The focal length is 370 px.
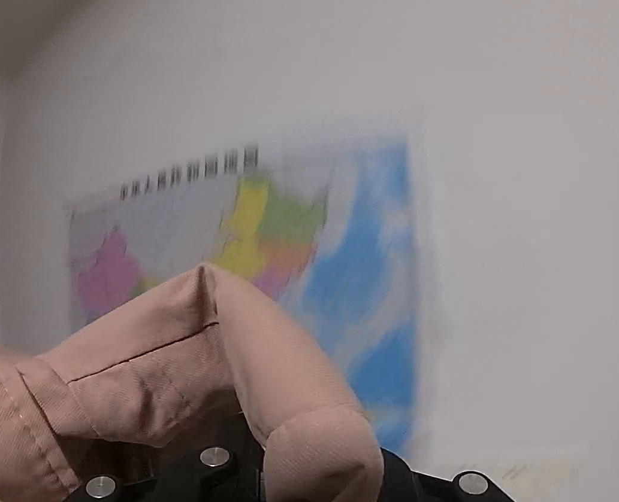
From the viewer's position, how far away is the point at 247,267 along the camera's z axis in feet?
2.069

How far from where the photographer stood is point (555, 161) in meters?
0.423

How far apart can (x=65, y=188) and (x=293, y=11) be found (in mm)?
822

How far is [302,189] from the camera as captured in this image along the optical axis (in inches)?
23.26

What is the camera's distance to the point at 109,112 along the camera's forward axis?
86.6cm

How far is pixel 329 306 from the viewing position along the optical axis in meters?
0.561

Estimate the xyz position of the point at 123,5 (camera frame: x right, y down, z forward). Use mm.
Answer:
(-569, -819, 903)

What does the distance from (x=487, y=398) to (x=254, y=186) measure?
49.8 centimetres

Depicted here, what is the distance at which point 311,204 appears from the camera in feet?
1.914

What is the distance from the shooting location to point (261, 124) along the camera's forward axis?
637 mm

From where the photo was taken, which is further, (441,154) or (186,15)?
(186,15)

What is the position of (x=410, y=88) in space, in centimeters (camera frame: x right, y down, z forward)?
(15.6, -25.2, 52.2)

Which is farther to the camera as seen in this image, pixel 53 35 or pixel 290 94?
pixel 53 35

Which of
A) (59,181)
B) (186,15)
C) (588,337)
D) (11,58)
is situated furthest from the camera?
(11,58)

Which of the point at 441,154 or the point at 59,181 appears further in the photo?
the point at 59,181

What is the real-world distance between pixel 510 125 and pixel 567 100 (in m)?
0.108

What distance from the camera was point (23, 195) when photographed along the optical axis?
1125mm

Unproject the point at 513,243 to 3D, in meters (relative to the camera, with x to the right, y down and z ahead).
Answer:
(0.272, -0.017, 0.447)

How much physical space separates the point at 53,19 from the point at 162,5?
97.3 centimetres

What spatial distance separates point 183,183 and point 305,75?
1.043ft

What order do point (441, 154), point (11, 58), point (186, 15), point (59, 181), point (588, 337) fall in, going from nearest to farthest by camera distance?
point (588, 337) → point (441, 154) → point (186, 15) → point (59, 181) → point (11, 58)

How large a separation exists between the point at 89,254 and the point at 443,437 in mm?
917

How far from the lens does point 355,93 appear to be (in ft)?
1.844
